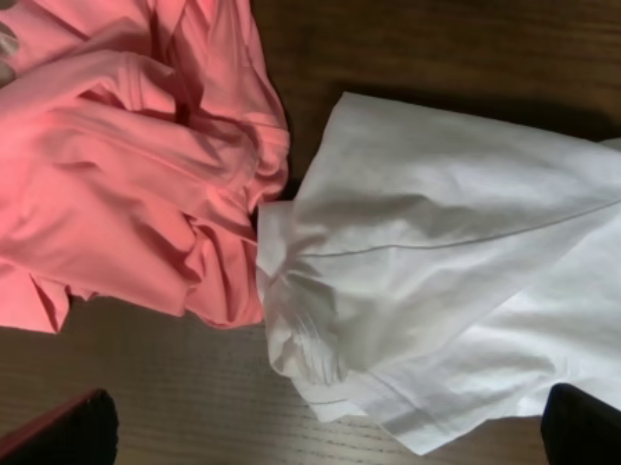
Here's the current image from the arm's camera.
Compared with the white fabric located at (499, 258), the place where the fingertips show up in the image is lower.
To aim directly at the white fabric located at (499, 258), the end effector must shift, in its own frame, down.
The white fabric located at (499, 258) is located 159 millimeters from the end effector's fingertips.
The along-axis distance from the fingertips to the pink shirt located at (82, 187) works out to 133 millimeters.
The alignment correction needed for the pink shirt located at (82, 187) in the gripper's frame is 112 millimeters left and 5 millimeters up.
